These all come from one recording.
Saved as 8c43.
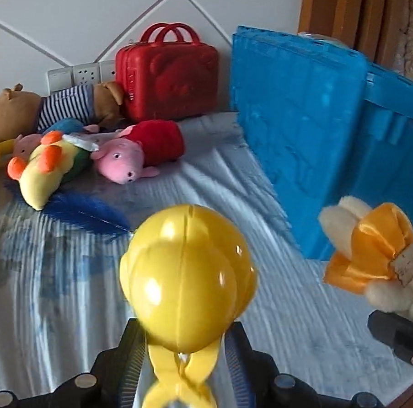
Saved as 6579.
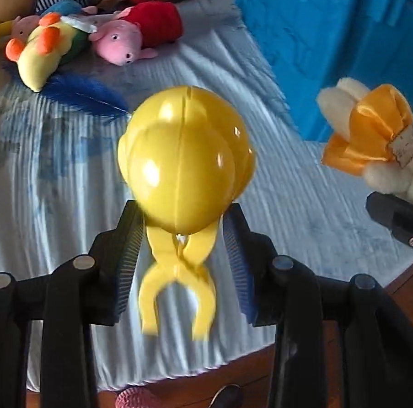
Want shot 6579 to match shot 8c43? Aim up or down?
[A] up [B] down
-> [A] up
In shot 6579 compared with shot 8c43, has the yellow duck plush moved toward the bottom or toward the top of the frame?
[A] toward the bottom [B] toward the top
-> [B] toward the top
